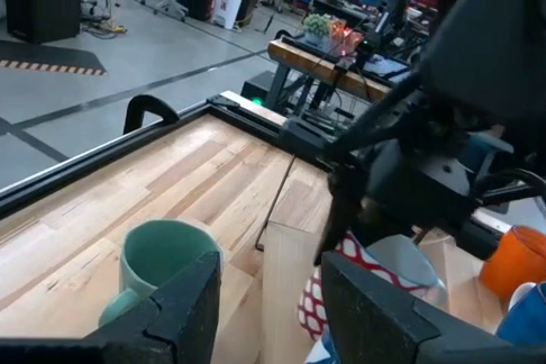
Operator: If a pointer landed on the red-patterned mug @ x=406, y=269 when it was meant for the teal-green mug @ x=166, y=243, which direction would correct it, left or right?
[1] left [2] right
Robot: [1] left
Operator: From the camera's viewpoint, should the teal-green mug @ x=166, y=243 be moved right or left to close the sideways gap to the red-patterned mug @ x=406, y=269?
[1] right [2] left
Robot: [1] right
